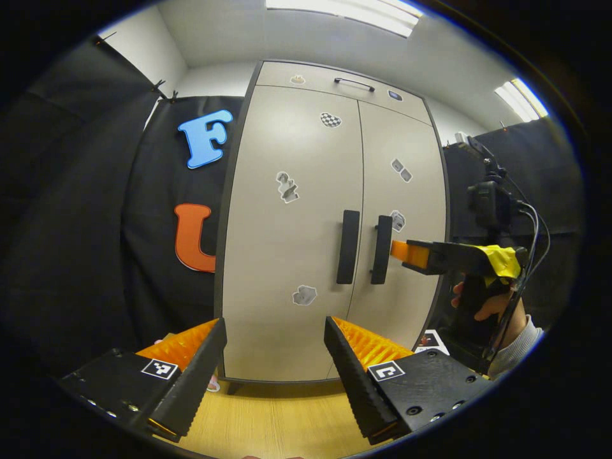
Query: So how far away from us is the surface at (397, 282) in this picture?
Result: Roughly 375 millimeters from the viewpoint.
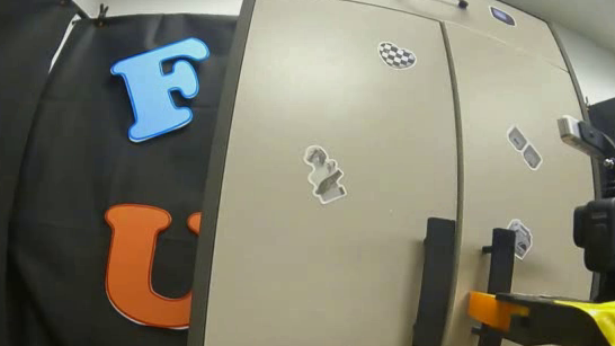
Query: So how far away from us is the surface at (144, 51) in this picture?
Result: Roughly 818 millimeters from the viewpoint.
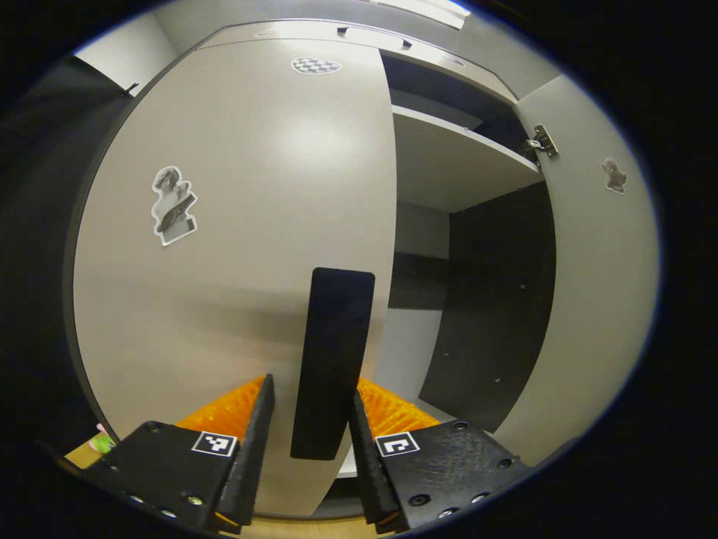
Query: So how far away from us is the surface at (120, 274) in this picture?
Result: Roughly 98 millimeters from the viewpoint.
